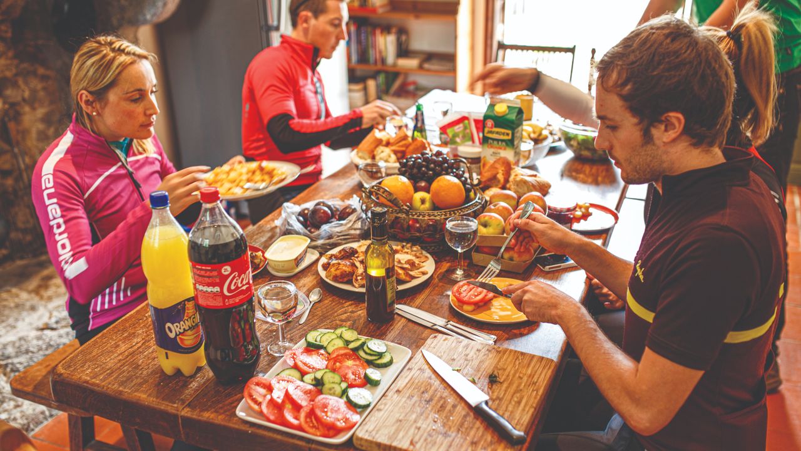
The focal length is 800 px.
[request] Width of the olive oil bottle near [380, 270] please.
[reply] around 0.05 meters
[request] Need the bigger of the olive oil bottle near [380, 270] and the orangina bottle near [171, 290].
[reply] the orangina bottle
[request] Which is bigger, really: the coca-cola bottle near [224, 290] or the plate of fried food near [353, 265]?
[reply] the coca-cola bottle
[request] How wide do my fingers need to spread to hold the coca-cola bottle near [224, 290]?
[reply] around 0.09 meters
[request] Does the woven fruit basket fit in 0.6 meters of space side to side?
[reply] yes
